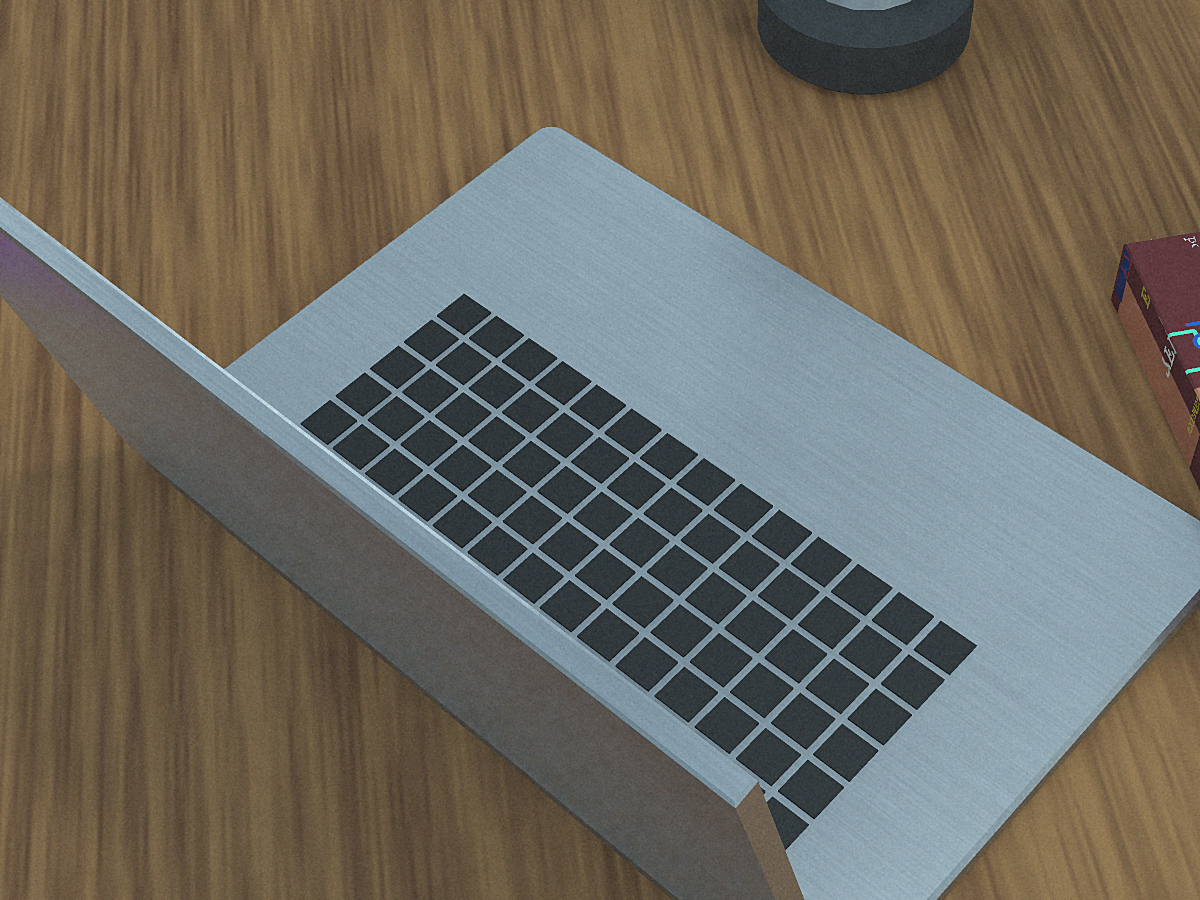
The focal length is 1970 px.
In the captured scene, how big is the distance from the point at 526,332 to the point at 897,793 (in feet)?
0.829

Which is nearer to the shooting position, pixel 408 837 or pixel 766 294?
pixel 408 837

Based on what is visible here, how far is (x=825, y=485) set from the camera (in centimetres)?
75.6

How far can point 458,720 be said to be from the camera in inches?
27.92

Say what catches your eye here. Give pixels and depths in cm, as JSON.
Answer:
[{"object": "laptop", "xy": [661, 526], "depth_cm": 74.7}]

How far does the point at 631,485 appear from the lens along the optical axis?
759 millimetres

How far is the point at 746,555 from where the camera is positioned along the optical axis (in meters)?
0.737

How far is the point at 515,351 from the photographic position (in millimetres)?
804

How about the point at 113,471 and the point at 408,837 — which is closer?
the point at 408,837

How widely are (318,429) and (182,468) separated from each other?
0.083 m

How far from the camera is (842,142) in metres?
0.889

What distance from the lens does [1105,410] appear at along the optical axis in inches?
31.01

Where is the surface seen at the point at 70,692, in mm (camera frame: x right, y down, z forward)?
(-196, 90, 729)

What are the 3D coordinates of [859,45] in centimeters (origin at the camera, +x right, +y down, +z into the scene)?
(11.6, -18.1, 88.1)

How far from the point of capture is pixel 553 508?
755mm

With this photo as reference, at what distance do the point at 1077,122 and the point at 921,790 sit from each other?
0.357 meters

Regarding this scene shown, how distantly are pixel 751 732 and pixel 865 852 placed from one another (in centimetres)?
5.9

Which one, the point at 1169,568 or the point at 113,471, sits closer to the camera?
the point at 1169,568
